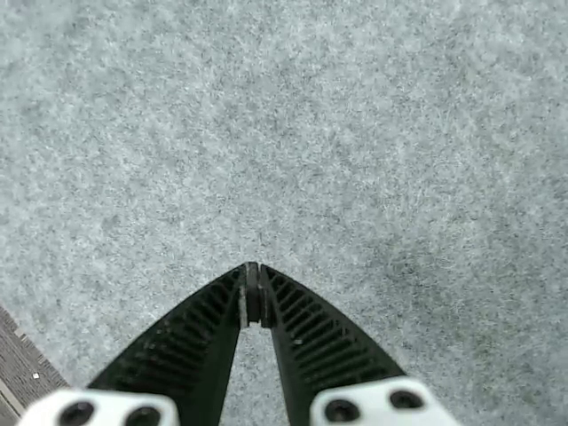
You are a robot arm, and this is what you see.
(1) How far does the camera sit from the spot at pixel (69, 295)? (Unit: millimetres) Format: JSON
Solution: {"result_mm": 214}
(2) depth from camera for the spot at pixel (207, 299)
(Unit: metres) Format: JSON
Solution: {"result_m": 0.114}
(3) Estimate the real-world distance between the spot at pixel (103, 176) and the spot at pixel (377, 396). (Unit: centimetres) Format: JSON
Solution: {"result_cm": 17.7}
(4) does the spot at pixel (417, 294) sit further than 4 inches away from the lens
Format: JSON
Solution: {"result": true}
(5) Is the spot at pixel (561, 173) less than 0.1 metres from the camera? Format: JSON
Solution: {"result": false}
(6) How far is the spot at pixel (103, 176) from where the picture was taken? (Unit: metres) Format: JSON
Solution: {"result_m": 0.207}
